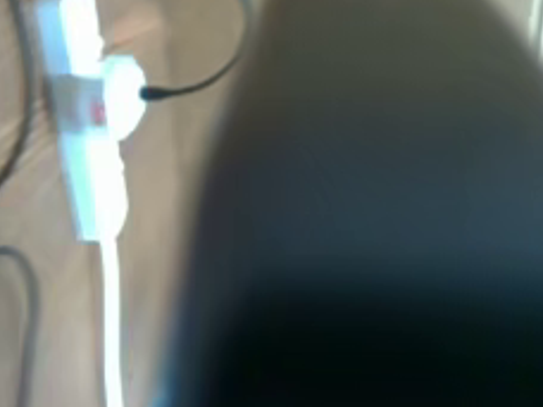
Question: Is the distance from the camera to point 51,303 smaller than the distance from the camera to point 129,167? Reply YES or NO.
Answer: YES.

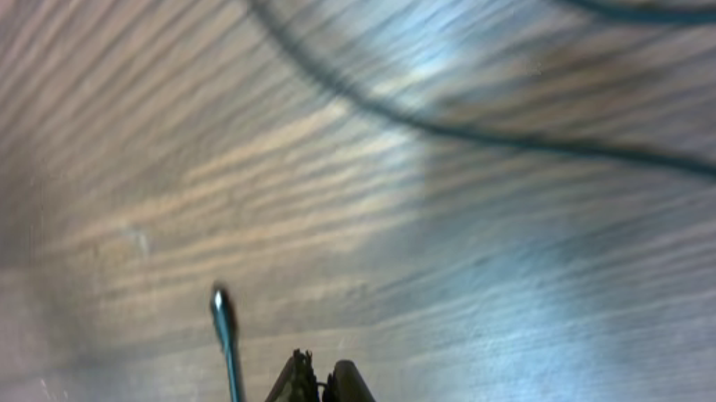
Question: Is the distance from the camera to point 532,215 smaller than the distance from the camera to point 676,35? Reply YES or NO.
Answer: NO.

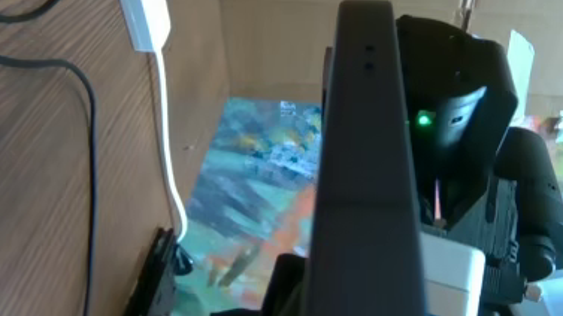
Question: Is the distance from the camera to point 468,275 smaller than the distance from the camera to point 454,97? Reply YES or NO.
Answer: YES.

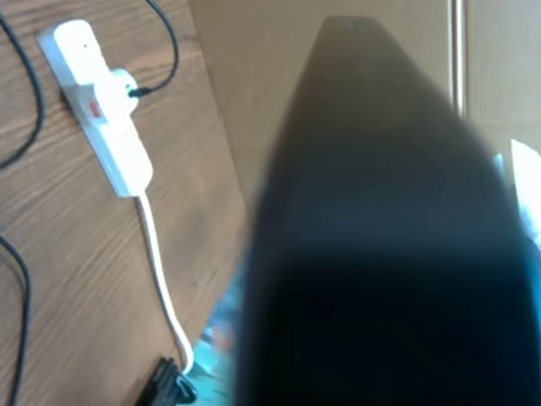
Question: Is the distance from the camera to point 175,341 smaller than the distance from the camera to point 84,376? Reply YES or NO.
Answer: NO.

